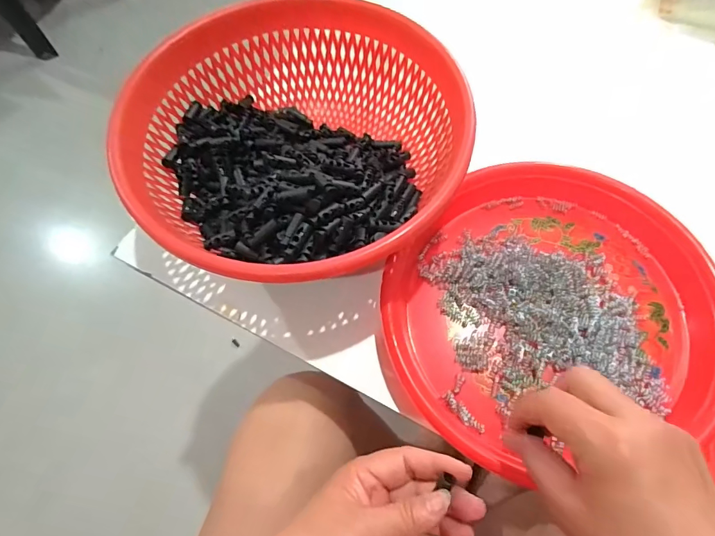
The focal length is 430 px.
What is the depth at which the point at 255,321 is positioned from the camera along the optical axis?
13.83 inches

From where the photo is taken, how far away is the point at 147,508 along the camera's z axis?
0.751 m

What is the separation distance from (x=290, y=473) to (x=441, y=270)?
0.209m

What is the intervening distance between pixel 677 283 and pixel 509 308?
13.8 centimetres

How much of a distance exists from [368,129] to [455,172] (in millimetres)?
158

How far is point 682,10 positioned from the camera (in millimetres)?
528

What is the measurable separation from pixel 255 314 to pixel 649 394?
305mm

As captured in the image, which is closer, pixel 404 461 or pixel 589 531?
pixel 589 531

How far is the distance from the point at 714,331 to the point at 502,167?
20.5 cm

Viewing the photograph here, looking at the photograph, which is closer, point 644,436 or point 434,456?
point 644,436

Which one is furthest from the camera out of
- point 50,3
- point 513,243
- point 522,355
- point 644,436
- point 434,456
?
point 50,3

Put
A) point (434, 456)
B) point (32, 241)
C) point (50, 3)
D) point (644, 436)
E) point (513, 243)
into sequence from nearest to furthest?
point (644, 436), point (434, 456), point (513, 243), point (50, 3), point (32, 241)

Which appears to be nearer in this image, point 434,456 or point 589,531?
point 589,531

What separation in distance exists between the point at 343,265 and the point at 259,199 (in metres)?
0.083

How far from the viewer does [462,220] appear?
14.84 inches

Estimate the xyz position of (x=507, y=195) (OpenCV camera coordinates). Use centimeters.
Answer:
(13.6, -6.5, 38.1)

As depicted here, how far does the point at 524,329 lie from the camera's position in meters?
0.323

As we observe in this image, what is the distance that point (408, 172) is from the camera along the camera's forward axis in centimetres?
38.0

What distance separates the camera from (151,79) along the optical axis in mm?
351

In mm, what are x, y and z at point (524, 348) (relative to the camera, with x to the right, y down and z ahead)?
(127, 61, 318)

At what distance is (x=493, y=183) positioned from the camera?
14.92 inches

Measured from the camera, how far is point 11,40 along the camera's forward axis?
1.215 meters

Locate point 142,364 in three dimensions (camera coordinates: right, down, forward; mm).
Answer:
(-375, 170, 774)
